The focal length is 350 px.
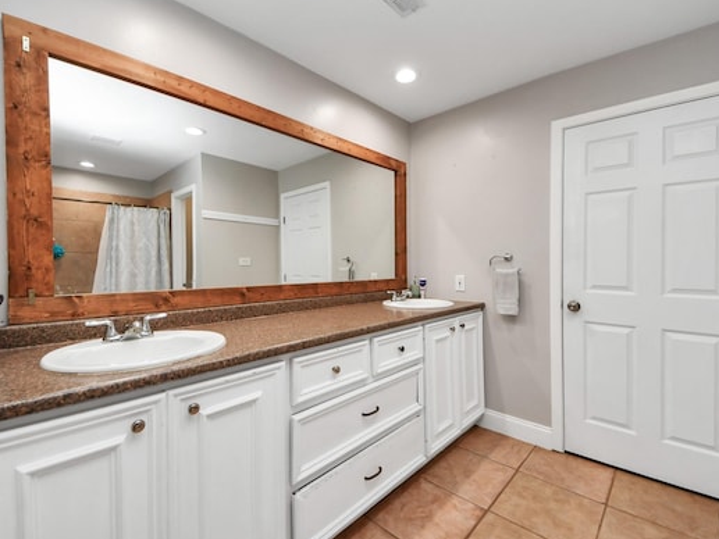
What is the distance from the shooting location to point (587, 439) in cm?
200

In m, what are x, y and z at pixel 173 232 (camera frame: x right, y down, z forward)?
(-0.83, -0.17, 1.59)

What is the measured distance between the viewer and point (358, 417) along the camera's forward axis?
1480 mm

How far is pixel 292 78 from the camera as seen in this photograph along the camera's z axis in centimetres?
200

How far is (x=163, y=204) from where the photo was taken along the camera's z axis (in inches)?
61.5

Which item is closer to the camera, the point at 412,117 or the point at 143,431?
the point at 143,431

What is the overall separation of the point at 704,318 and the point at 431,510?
1612 mm

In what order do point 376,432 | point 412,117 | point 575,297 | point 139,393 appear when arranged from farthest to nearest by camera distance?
point 412,117, point 575,297, point 376,432, point 139,393

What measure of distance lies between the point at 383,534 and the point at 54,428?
131 cm

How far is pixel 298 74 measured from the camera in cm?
203

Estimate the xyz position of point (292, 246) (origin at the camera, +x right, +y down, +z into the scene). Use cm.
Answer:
(-39, -13, 205)

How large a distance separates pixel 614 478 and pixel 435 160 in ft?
7.37

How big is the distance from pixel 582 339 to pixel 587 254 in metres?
0.50

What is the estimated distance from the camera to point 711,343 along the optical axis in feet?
5.43

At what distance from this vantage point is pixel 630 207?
1848 millimetres

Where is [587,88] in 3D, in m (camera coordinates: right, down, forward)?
(1.32, -1.05, 1.98)

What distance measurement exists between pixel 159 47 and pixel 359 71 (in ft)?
3.50

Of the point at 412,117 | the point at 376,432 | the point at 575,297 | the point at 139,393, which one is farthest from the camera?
the point at 412,117

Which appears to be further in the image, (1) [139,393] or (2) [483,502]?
(2) [483,502]

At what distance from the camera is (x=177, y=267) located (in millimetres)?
1589

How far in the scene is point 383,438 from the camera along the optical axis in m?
1.59

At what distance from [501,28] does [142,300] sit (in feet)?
6.86
